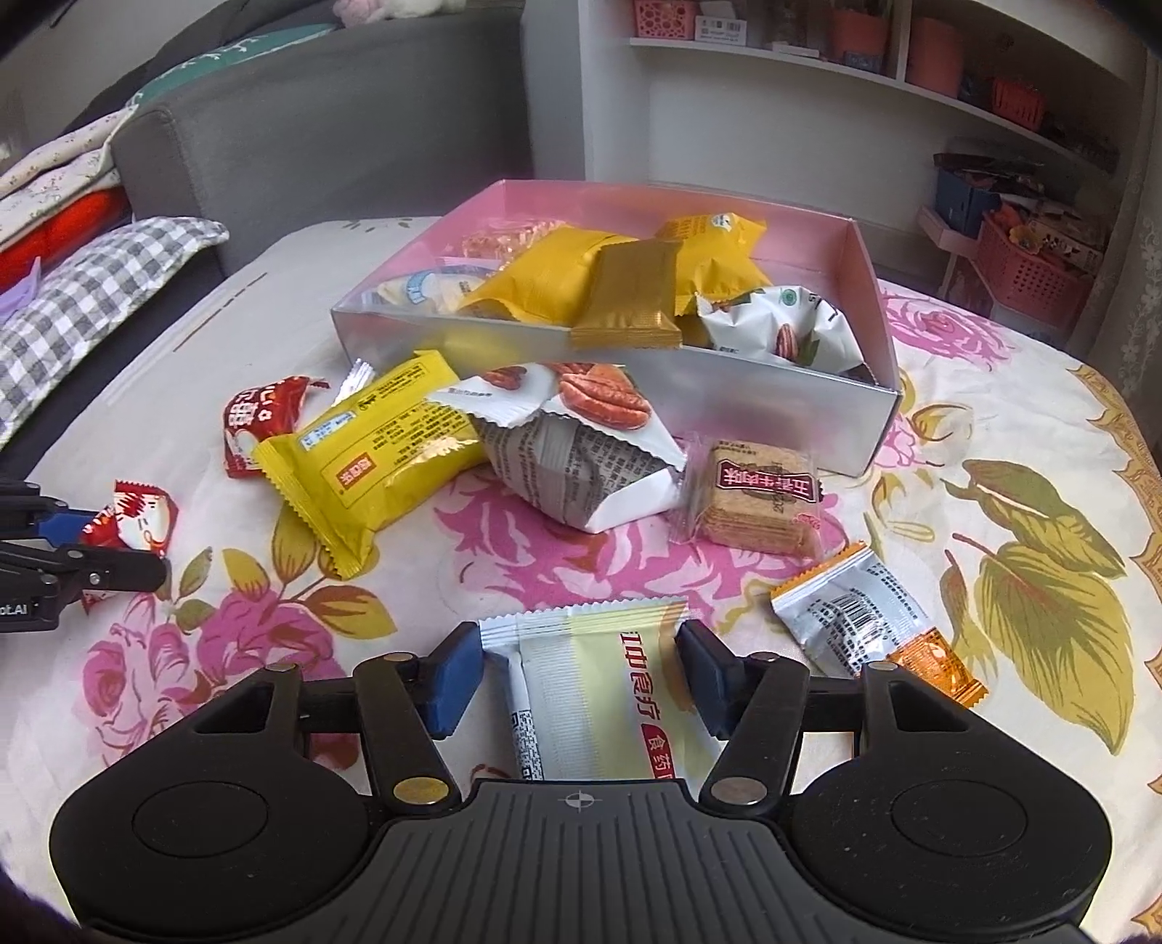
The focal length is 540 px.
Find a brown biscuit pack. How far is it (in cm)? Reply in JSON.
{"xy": [758, 498], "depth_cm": 17.6}
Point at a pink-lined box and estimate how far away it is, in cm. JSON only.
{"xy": [866, 422], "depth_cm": 18.4}
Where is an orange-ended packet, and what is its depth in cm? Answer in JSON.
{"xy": [872, 624], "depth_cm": 15.2}
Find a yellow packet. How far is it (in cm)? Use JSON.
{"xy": [370, 457], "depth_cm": 19.1}
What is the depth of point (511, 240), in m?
0.294
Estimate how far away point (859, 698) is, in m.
0.082
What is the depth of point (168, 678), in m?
0.158
